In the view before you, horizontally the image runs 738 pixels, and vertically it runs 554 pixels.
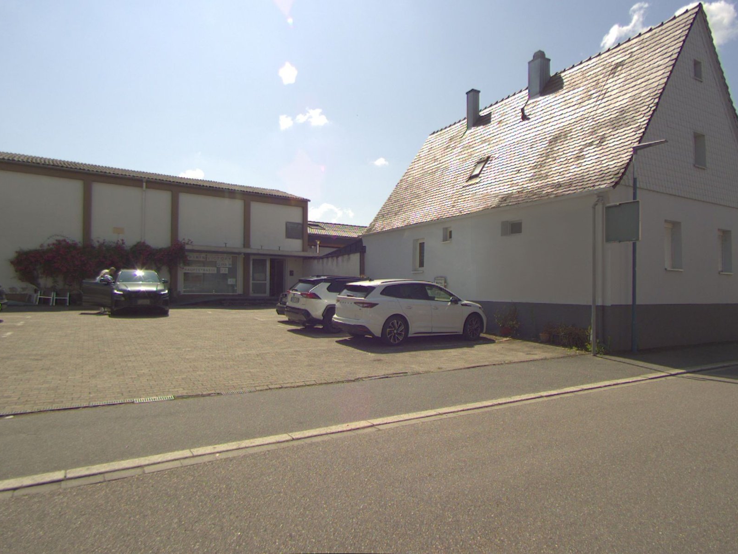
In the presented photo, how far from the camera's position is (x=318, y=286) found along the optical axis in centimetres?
1328

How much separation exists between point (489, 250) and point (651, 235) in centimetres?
431

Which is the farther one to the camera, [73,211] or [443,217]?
[73,211]

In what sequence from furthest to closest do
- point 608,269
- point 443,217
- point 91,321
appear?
point 443,217, point 91,321, point 608,269

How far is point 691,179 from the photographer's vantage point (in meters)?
13.5

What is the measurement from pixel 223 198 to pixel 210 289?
491 cm

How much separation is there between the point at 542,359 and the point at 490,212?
20.9 ft

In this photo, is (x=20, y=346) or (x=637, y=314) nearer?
(x=20, y=346)

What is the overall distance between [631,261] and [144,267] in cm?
2047

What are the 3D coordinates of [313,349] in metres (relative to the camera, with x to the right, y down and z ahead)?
(-1.24, 1.54, 10.03)

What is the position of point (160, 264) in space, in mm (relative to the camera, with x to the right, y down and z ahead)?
(-10723, -604, 22825)

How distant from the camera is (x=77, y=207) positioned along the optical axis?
20614mm

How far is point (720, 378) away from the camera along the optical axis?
825cm

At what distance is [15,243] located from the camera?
1919 cm

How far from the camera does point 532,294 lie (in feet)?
43.3

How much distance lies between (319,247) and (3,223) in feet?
58.8

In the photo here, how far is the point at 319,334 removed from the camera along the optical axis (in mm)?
12386

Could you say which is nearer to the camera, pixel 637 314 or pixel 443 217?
pixel 637 314

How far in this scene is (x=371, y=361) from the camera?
900cm

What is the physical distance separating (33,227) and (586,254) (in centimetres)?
2197

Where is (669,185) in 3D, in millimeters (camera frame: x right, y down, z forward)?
(8177, -2392, 12872)

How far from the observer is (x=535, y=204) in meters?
13.1

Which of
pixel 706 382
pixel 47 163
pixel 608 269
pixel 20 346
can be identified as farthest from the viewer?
pixel 47 163
